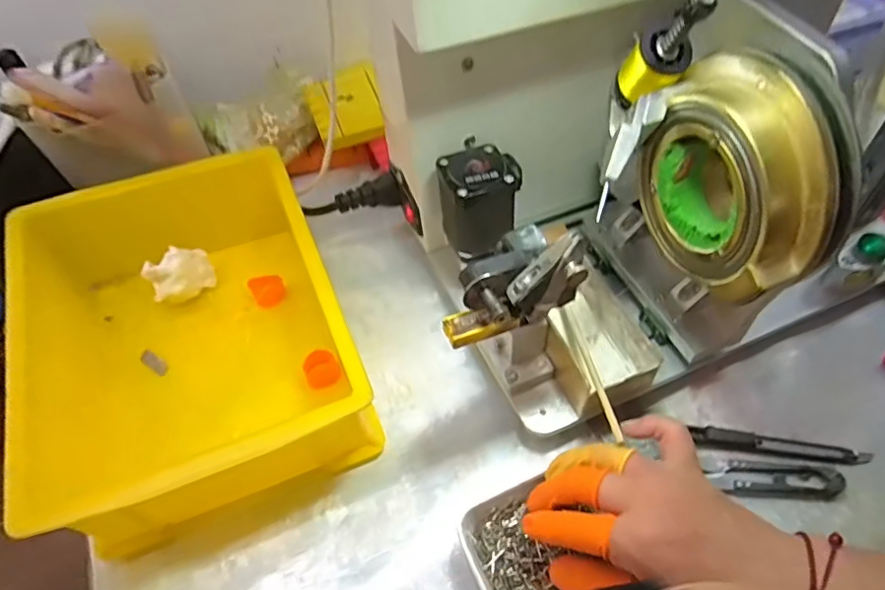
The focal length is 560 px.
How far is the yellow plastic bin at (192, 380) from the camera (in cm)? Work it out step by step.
Endpoints: (163, 170), (161, 545)
Physical span ≈ 24.7 cm
Apparent span = √((163 - 161)² + (545 - 170)²) = 375 px
Distance = focal length × physical span / apparent span = 560 × 24.7 / 375 = 36.9 cm
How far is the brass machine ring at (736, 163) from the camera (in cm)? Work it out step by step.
Endpoints: (745, 51), (745, 302)
Physical span ≈ 12.4 cm
Apparent span = 302 - 51 = 251 px
Distance = focal length × physical span / apparent span = 560 × 12.4 / 251 = 27.7 cm
